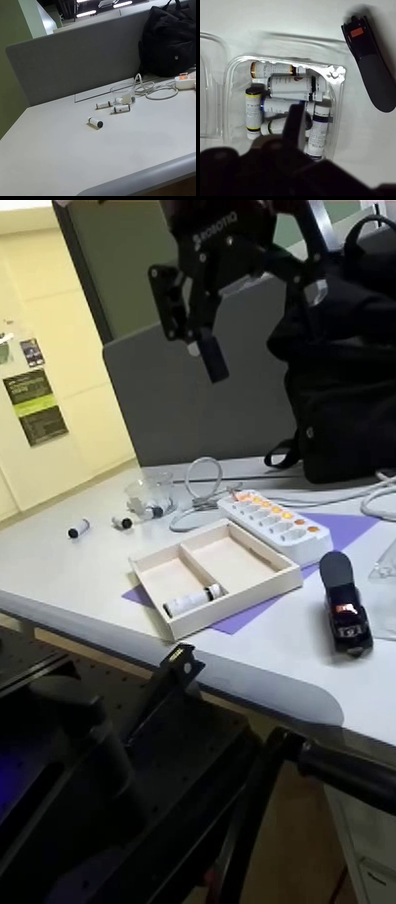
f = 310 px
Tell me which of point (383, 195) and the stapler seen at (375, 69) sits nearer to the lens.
Point (383, 195)

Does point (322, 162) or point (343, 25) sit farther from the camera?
Point (343, 25)

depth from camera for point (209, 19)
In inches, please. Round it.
Around 18 inches

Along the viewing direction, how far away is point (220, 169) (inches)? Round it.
Around 4 inches

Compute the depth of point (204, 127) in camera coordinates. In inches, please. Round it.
Around 20 inches

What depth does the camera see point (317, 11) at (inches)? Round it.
Around 16 inches

